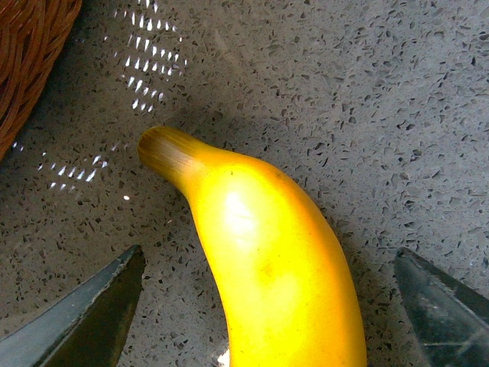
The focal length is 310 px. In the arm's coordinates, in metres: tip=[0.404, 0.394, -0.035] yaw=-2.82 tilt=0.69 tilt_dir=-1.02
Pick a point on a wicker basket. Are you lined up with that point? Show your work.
Wicker basket: at (34, 26)
Where the gripper would land if lowered vertically: (268, 255)
Gap right in the image: about -0.079 m
Gap up in the image: about 0.077 m
Image right, in the arm's axes = (cos(yaw), sin(yaw)) = (cos(-2.82), sin(-2.82)) = (-0.949, -0.316)
Image up, in the arm's axes = (-sin(yaw), cos(yaw)) = (0.316, -0.949)
Move = gap right * image right + gap up * image up = -0.079 * (-0.949, -0.316) + 0.077 * (0.316, -0.949) = (0.099, -0.048) m
New position = tip + move = (0.404, 0.394) + (0.099, -0.048) = (0.503, 0.346) m
Length of the move = sqrt(0.099^2 + (-0.048)^2) = 0.110 m
Lined up (within 0.02 m)? 0.110 >= 0.02, so no
